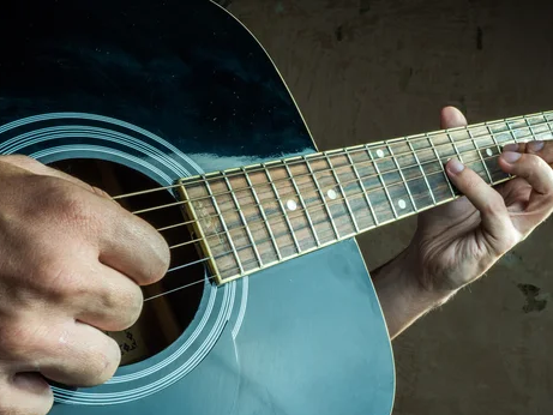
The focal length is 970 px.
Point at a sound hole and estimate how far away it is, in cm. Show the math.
Location: (166, 306)
Opposite edges: (122, 167), (173, 340)
Apparent size = √((173 - 122)² + (340 - 167)²) = 180 px
Actual size ≈ 9.0 cm
Distance from the camera = focal length · actual size / apparent size = 970 · 9.0 / 180 = 48.5 cm
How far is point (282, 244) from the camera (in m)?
0.485
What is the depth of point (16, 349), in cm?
39.5
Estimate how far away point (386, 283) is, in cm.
65.9
